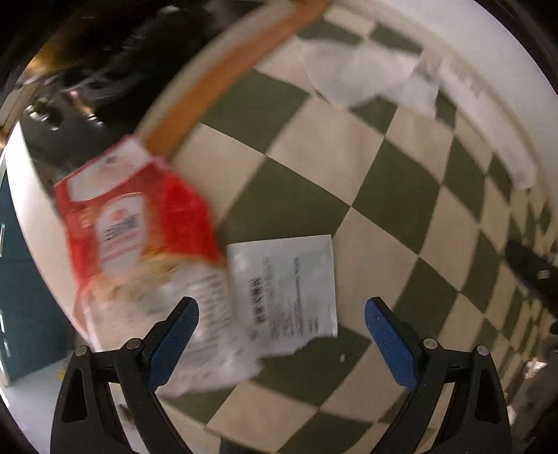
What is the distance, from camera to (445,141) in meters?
0.165

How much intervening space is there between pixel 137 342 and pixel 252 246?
0.101 m

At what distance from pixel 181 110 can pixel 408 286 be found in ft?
0.823

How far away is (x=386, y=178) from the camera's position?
157 mm

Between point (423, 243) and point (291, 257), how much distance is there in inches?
4.53

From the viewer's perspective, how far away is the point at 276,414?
14.0cm

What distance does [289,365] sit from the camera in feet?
0.473

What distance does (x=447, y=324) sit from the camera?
0.150 metres

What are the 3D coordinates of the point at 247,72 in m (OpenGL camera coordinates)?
(-0.032, 0.160, -0.162)

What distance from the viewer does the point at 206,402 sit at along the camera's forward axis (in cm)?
13.9

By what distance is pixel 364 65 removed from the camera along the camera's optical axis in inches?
6.33

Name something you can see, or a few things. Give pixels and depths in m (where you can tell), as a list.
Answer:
- orange strip (223,80)
- long white box (488,118)
- white printed packet (286,293)
- green-and-cream checkered cloth (314,182): 0.154 m

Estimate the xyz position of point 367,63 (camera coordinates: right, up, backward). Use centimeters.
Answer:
(9.4, 18.7, -16.0)

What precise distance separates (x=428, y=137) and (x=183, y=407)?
359 mm

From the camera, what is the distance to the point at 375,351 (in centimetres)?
14.8
